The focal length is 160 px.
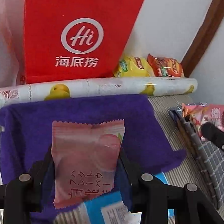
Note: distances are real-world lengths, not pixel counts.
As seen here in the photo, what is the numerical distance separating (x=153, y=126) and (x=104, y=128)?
0.299 m

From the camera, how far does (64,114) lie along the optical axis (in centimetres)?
32.4

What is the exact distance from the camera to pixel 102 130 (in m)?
0.098

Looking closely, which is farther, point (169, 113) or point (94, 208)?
point (169, 113)

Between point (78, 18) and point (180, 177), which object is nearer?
point (78, 18)

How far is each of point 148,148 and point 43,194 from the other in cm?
31.4

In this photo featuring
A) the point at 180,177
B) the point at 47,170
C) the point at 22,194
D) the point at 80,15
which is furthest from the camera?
the point at 180,177

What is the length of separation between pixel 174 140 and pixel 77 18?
0.386 meters

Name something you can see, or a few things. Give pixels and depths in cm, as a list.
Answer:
- purple cloth (27,132): 27.1 cm
- pale pink peach snack packet (87,160): 9.7 cm
- rolled lemon-print sheet (63,92): 30.2 cm
- red paper bag (78,29): 25.7 cm

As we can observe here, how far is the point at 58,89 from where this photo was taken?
0.969ft

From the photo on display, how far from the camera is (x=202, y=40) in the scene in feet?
1.883

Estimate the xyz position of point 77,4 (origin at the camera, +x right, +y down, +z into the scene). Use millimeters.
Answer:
(-50, -184, 214)

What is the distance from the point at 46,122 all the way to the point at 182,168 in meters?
0.354

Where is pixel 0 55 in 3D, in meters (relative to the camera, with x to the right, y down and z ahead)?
(-0.205, -0.108, 0.220)

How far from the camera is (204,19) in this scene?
1.712 ft

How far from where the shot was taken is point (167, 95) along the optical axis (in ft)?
1.777

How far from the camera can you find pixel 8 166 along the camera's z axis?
19.4 centimetres

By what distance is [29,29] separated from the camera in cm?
21.4
